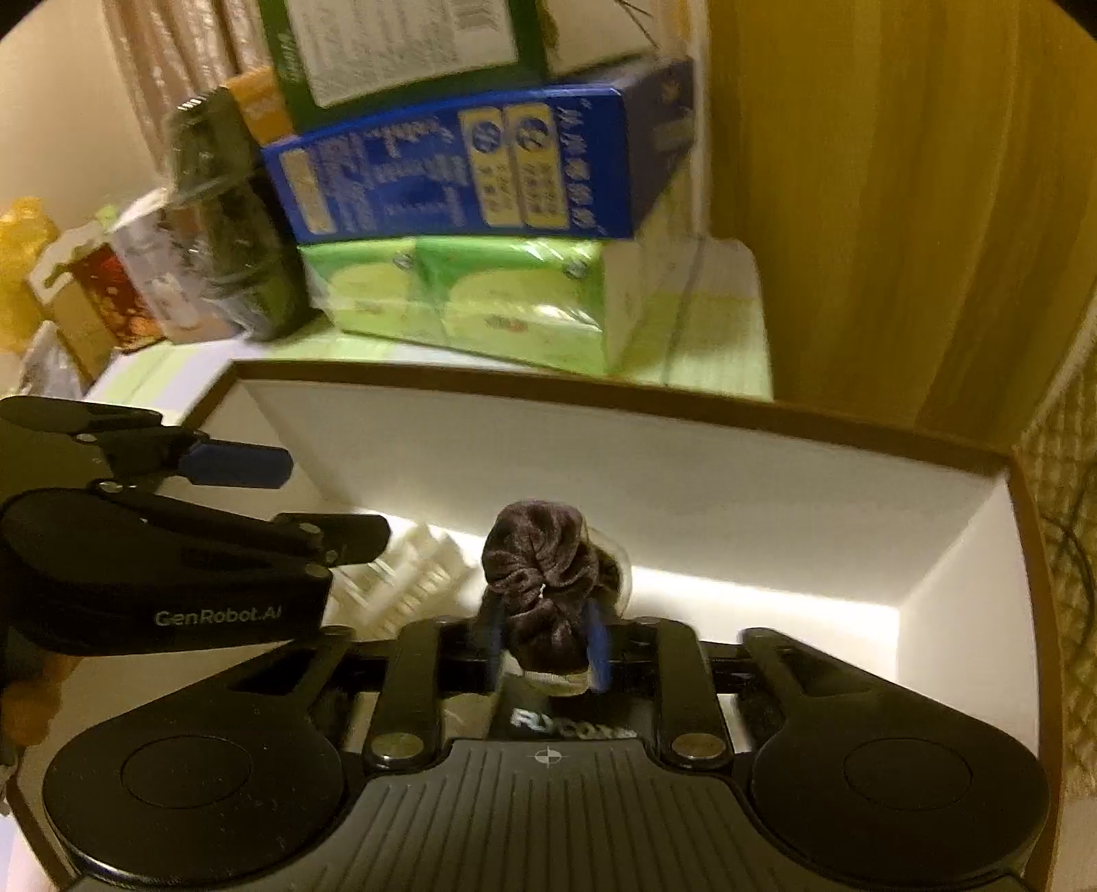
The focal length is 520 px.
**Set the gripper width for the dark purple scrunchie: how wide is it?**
26 mm

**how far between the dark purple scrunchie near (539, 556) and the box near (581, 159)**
204 mm

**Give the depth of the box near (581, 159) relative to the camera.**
223 mm

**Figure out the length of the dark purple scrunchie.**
42 mm

